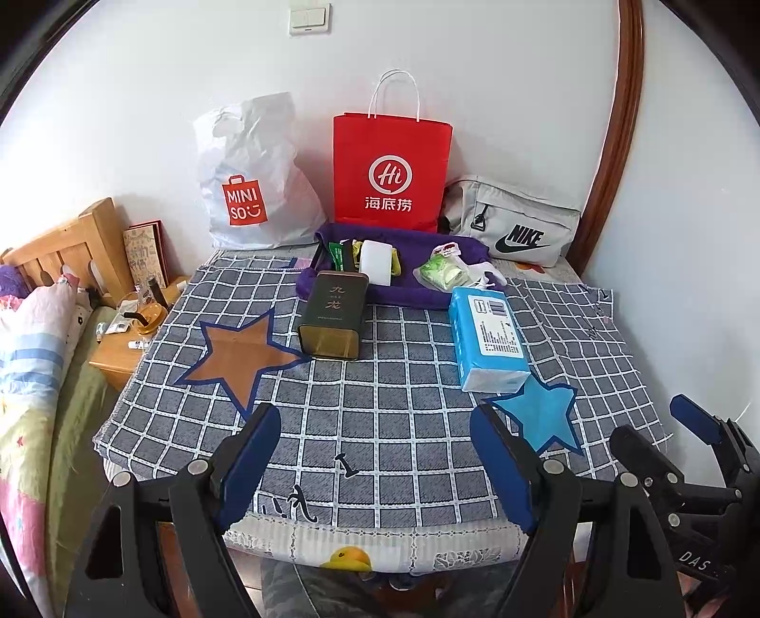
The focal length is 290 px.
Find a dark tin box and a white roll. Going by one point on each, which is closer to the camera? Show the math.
Dark tin box: pixel (334, 314), depth ≈ 37.2 cm
White roll: pixel (376, 262), depth ≈ 47.6 cm
Compare the depths: 37.2 < 47.6
Answer: dark tin box
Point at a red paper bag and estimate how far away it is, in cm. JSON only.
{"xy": [392, 171], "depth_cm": 51.7}
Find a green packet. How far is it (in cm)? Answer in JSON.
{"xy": [441, 274], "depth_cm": 49.5}
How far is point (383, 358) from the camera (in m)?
0.408
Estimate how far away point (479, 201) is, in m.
0.567
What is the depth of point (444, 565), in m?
0.229
